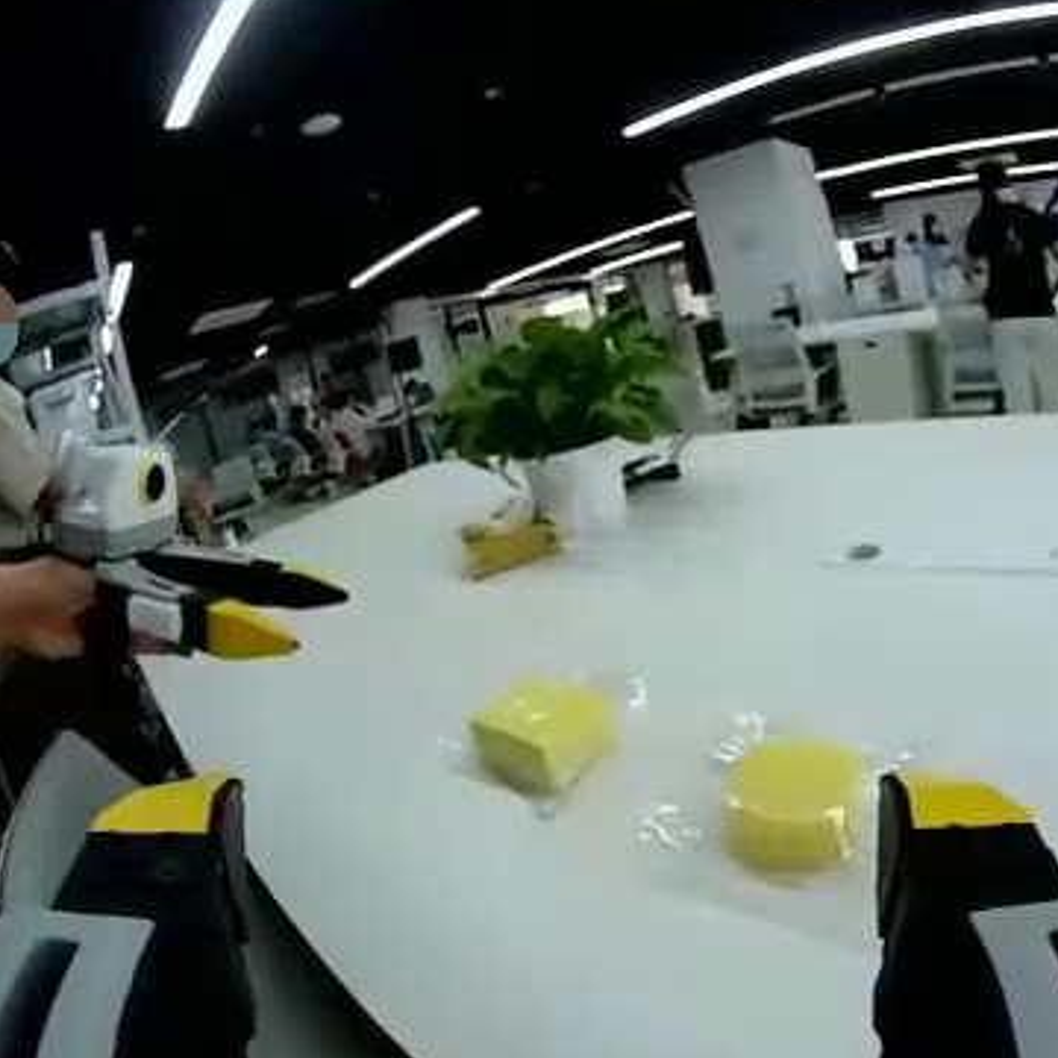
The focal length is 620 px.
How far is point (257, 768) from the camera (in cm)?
50.6
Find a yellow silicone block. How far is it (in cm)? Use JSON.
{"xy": [794, 800], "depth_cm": 28.1}
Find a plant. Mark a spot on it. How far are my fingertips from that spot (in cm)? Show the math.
Where the fingertips would meet: at (610, 766), depth ≈ 12.8 cm
Plant: at (565, 389), depth ≈ 85.3 cm
Ahead = object depth − fingertip depth = 85.3 − 12.8 = 72.5 cm
Right of the fingertips ≈ -0.2 cm
Down from the fingertips ≈ -22.8 cm
Distance = √(ahead² + right² + down²) = √(72.5² + (-0.2)² + (-22.8)²) = 76.0 cm
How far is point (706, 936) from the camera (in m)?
0.252
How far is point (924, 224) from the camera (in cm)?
475.0
